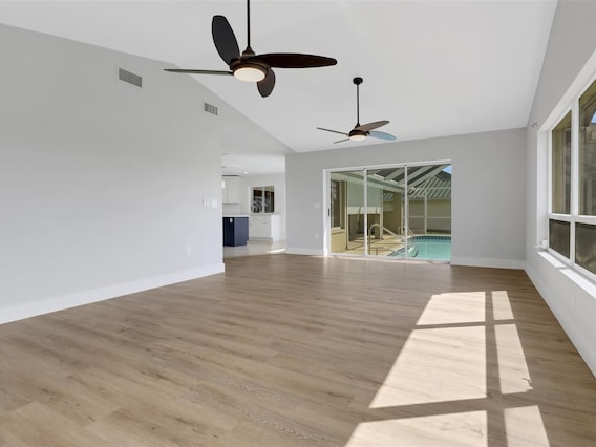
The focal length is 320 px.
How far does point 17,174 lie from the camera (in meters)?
3.49

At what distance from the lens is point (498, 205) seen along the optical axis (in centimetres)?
599

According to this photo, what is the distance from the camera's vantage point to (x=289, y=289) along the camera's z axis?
181 inches

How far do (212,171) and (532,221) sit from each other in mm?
5358

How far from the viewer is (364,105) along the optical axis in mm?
5596

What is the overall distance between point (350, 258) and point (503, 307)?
14.1ft

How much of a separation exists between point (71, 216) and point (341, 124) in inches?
188

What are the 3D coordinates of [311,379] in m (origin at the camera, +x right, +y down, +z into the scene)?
(0.09, 1.00, 2.06)

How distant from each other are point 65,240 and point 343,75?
4288 mm

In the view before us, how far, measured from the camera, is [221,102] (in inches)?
236

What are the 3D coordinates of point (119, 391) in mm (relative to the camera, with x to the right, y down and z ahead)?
(-1077, 1016, 1970)

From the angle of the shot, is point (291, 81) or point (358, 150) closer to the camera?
point (291, 81)

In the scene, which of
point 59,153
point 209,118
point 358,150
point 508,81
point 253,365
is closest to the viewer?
point 253,365

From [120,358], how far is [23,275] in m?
1.99

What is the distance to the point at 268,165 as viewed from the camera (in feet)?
33.5

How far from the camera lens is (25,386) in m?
2.08

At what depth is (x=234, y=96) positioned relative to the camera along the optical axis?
582 centimetres

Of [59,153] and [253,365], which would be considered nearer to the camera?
[253,365]

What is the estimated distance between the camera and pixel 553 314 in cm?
315

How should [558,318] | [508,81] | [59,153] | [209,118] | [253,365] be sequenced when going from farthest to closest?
[209,118]
[508,81]
[59,153]
[558,318]
[253,365]

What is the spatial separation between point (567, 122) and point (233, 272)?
208 inches

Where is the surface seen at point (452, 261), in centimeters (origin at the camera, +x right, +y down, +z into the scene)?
(318, 78, 647)
